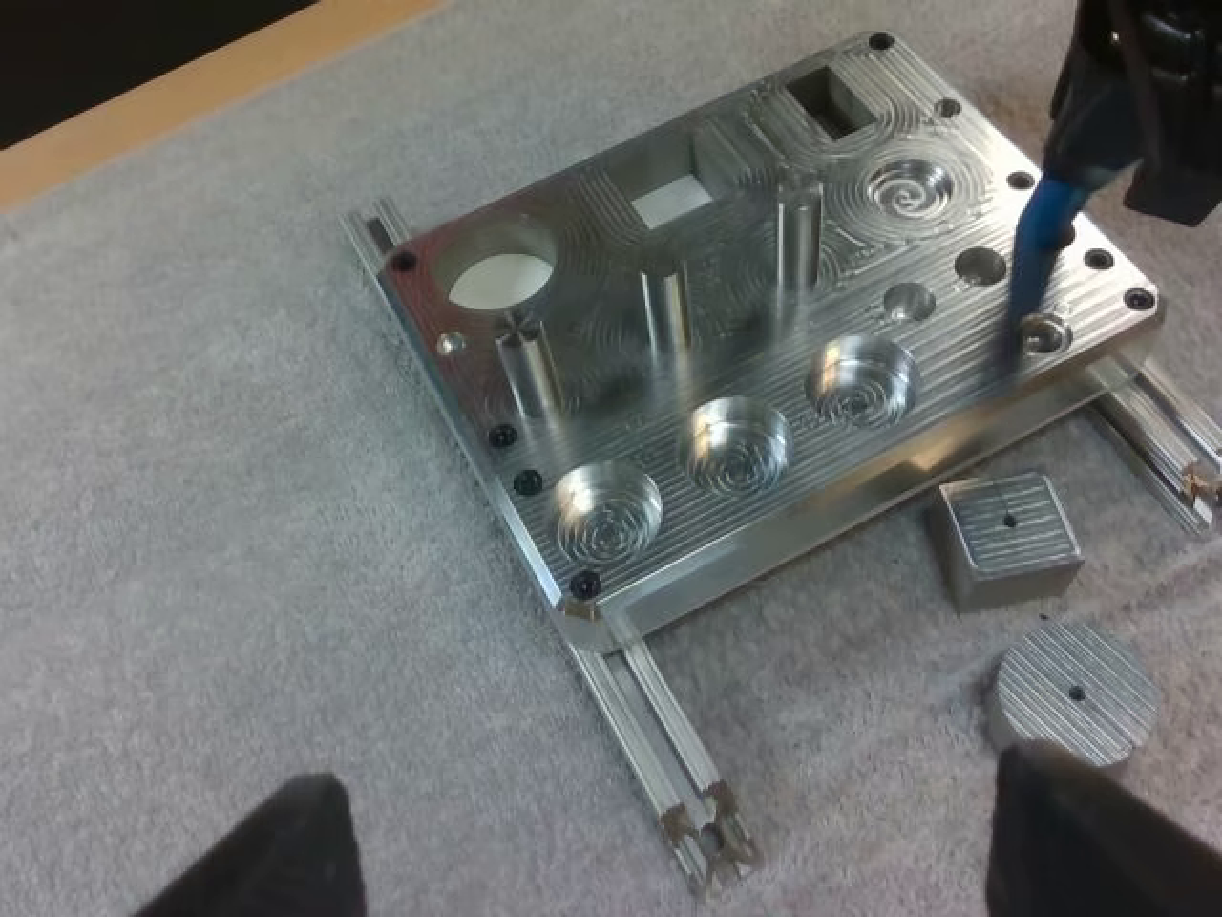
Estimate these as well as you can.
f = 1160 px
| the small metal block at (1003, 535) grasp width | 4.6 centimeters |
